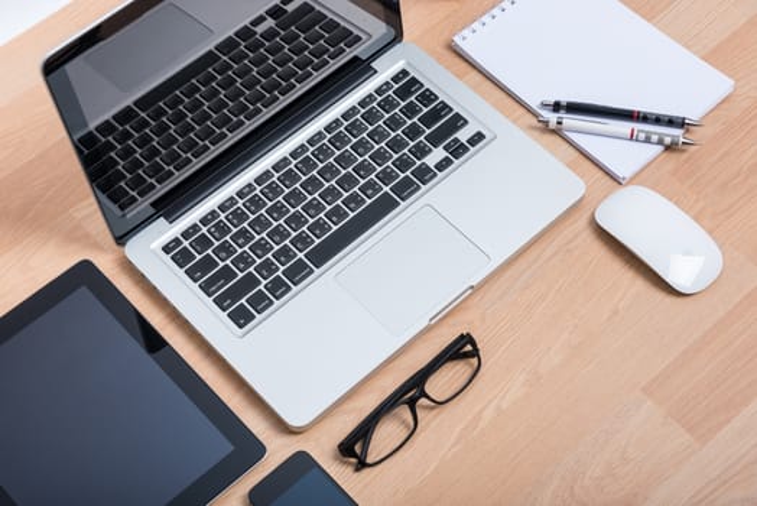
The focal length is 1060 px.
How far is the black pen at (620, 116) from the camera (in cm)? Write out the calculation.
Edge pixels: (540, 103), (699, 124)
Physical size across the line of sight ~ 17.4 cm
Size in the image = sqrt((699 - 540)**2 + (124 - 103)**2) = 160 px
Depth = focal length * physical size / size in the image = 1060 * 17.4 / 160 = 115.3 cm
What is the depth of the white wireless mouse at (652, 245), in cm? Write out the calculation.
Edge pixels: (610, 193), (714, 281)
Physical size across the line of sight ~ 13.8 cm
Size in the image = sqrt((714 - 610)**2 + (281 - 193)**2) = 136 px
Depth = focal length * physical size / size in the image = 1060 * 13.8 / 136 = 107.6 cm
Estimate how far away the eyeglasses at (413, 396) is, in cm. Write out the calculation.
Edge pixels: (350, 461), (478, 343)
Physical size across the line of sight ~ 16.7 cm
Size in the image = sqrt((478 - 350)**2 + (461 - 343)**2) = 174 px
Depth = focal length * physical size / size in the image = 1060 * 16.7 / 174 = 101.7 cm
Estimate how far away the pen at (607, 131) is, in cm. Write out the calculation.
Edge pixels: (538, 120), (696, 143)
Physical size across the line of sight ~ 17.2 cm
Size in the image = sqrt((696 - 538)**2 + (143 - 120)**2) = 160 px
Depth = focal length * physical size / size in the image = 1060 * 17.2 / 160 = 114.0 cm
